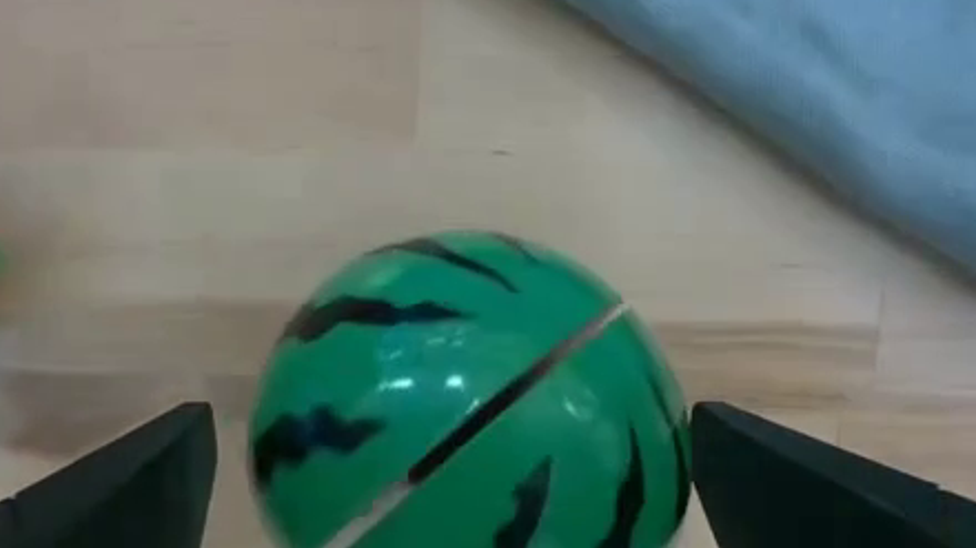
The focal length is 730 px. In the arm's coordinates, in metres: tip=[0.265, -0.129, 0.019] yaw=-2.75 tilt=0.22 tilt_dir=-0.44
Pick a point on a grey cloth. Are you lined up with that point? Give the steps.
Grey cloth: pixel (852, 69)
Where the gripper would land: (476, 433)
Error right in the image ≈ 0.055 m
Error up in the image ≈ 0.054 m
Image right, in the arm's axes = (cos(yaw), sin(yaw)) = (cos(-2.75), sin(-2.75)) = (-0.924, -0.382)
Image up, in the arm's axes = (-sin(yaw), cos(yaw)) = (0.382, -0.924)
Move = error right * image right + error up * image up = 0.055 * (-0.924, -0.382) + 0.054 * (0.382, -0.924) = (-0.030, -0.071) m
Goal = tip + move = (0.265, -0.129) + (-0.030, -0.071) = (0.235, -0.200) m
Distance to move = sqrt((-0.030)^2 + (-0.071)^2) = 0.077 m
Lined up (within 0.02 m)? 0.077 >= 0.02, so no
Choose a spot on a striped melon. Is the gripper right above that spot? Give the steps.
Striped melon: pixel (469, 442)
Where the gripper would land: (476, 433)
Error right in the image ≈ 0.000 m
Error up in the image ≈ 0.008 m
Image right, in the arm's axes = (cos(yaw), sin(yaw)) = (cos(-2.75), sin(-2.75)) = (-0.924, -0.382)
Image up, in the arm's axes = (-sin(yaw), cos(yaw)) = (0.382, -0.924)
Move = error right * image right + error up * image up = 0.000 * (-0.924, -0.382) + 0.008 * (0.382, -0.924) = (0.003, -0.007) m
Goal = tip + move = (0.265, -0.129) + (0.003, -0.007) = (0.268, -0.136) m
Distance to move = sqrt(0.003^2 + (-0.007)^2) = 0.008 m
Lined up (within 0.02 m)? 0.008 < 0.02, so yes
